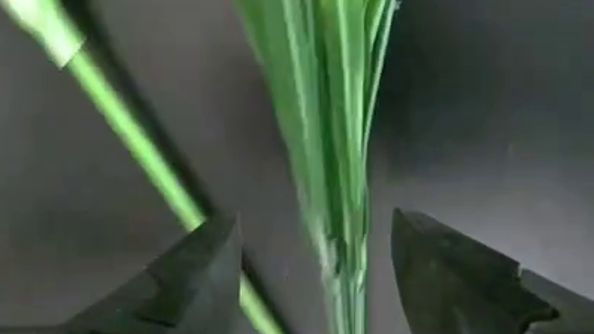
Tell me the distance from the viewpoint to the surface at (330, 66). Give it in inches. The camera is 4.1 inches from the surface at (330, 66).
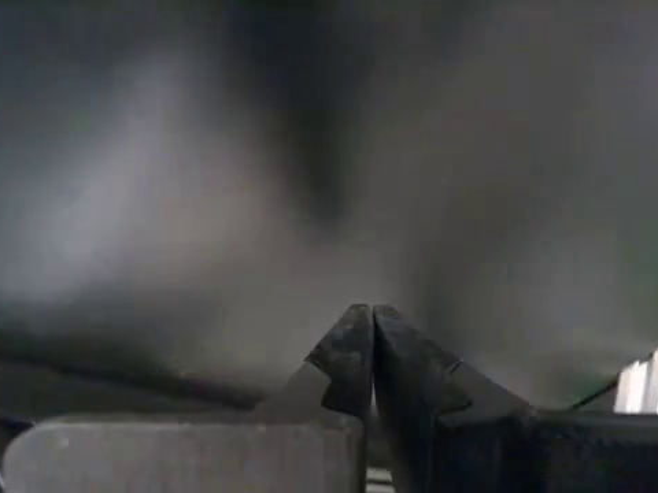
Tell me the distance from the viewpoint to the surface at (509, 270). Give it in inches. The camera is 5.4 inches from the surface at (509, 270).
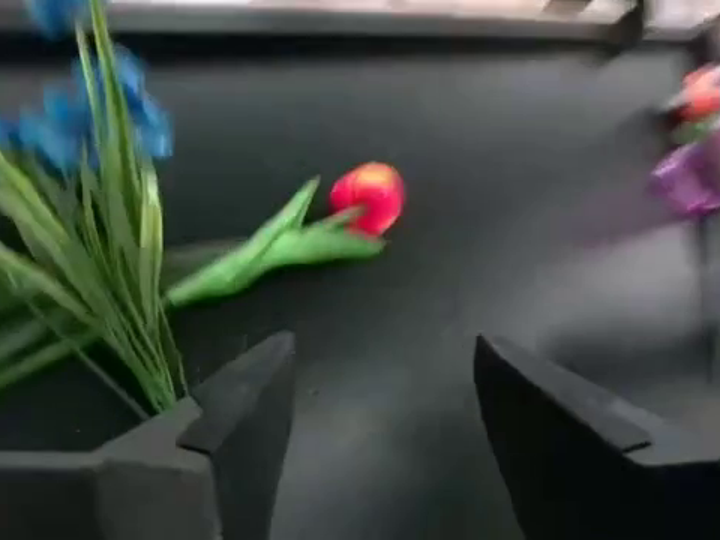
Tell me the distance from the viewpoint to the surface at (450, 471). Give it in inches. The camera is 10.3 inches from the surface at (450, 471).
